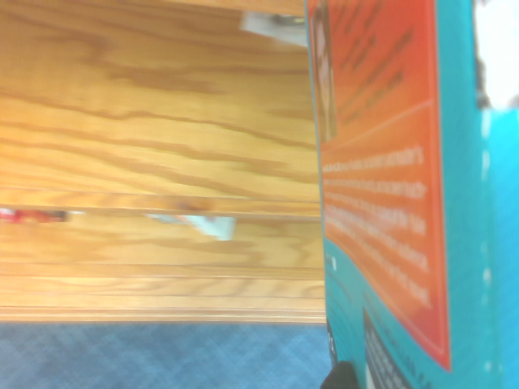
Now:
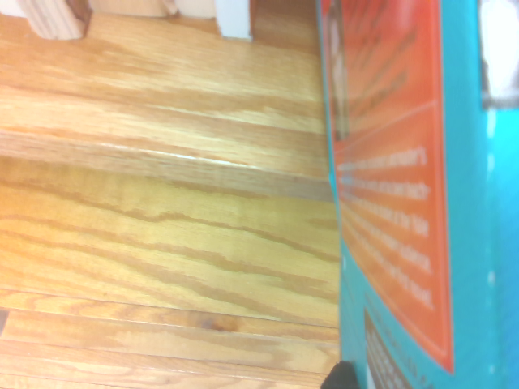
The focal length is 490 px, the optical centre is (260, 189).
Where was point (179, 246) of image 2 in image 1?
[148, 140]
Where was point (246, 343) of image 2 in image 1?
[225, 247]
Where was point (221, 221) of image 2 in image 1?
[186, 115]
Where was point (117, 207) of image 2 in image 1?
[85, 108]
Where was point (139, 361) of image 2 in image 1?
[126, 270]
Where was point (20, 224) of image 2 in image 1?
out of view
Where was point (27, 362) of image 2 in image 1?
[19, 280]
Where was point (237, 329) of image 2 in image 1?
[210, 208]
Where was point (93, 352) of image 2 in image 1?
[81, 266]
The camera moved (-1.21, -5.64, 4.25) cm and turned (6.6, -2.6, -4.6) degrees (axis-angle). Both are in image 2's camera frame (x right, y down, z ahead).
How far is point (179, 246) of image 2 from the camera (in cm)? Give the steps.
Same point in image 1: (148, 140)
Lens distortion: small
Without the rotation = (148, 140) rotated by (-6.6, 2.6, 4.6) degrees = (174, 189)
Shift in y = 189 - 246 = -57 px
Pixels from centre = 189 - 189 = 0 px
Depth = (focal length * move down - pixels from centre * move ahead) / shift = (490 * (-5.64) - 0 * 4.25) / (-57) = (-2763.6 - 0) / (-57) = -2763.6 / (-57) = 48.5 cm
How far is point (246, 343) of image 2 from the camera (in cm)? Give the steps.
Same point in image 1: (225, 247)
Lens distortion: small
Without the rotation = (225, 247) rotated by (-6.6, 2.6, 4.6) degrees = (240, 303)
Shift in y = 303 - 343 = -40 px
Pixels from centre = 303 - 189 = 114 px
Depth = (focal length * move down - pixels from centre * move ahead) / shift = (490 * (-5.64) - 114 * 4.25) / (-40) = (-2763.6 - 484.5) / (-40) = -3248.1 / (-40) = 81.2 cm
